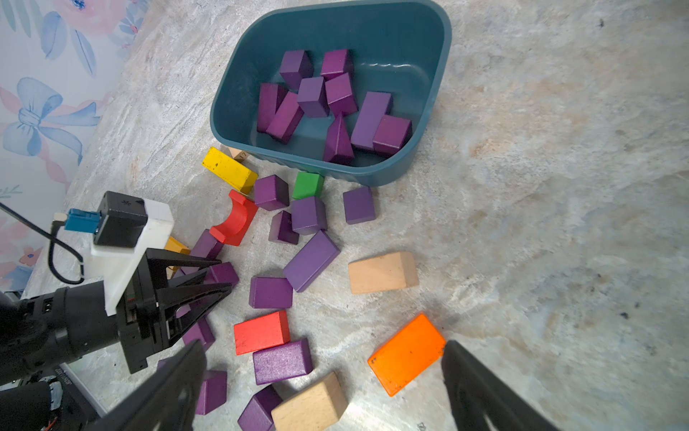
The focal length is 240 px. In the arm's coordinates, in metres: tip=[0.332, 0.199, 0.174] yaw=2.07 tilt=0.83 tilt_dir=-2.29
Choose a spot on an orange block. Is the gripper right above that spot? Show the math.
Orange block: at (407, 353)
Spot straight below the gripper: (387, 320)
Offset right in the picture ≈ 0.019 m
Offset up in the picture ≈ -0.021 m
Picture right, in the arm's axes = (cos(yaw), sin(yaw)) = (cos(2.07), sin(2.07)) = (-0.479, 0.878)
Picture up, in the arm's axes = (-sin(yaw), cos(yaw)) = (-0.878, -0.479)
Move = offset right × picture right + offset up × picture up = 0.019 × (-0.479, 0.878) + (-0.021) × (-0.878, -0.479) = (0.009, 0.027) m
Goal = tip + move = (0.332, 0.199) + (0.009, 0.027) = (0.341, 0.226) m
Distance to move = √(0.009² + 0.027²) = 0.028 m
Lined up (within 0.02 m)? 0.028 ≥ 0.02, so no
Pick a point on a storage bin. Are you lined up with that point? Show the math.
Storage bin: at (238, 93)
Spot straight below the gripper: (387, 320)
Offset right in the picture ≈ -0.158 m
Offset up in the picture ≈ 0.242 m
Picture right, in the arm's axes = (cos(yaw), sin(yaw)) = (cos(2.07), sin(2.07)) = (-0.479, 0.878)
Picture up, in the arm's axes = (-sin(yaw), cos(yaw)) = (-0.878, -0.479)
Move = offset right × picture right + offset up × picture up = -0.158 × (-0.479, 0.878) + 0.242 × (-0.878, -0.479) = (-0.137, -0.255) m
Goal = tip + move = (0.332, 0.199) + (-0.137, -0.255) = (0.195, -0.056) m
Distance to move = √((-0.137)² + (-0.255)²) = 0.289 m
Lined up (within 0.02 m)? 0.289 ≥ 0.02, so no
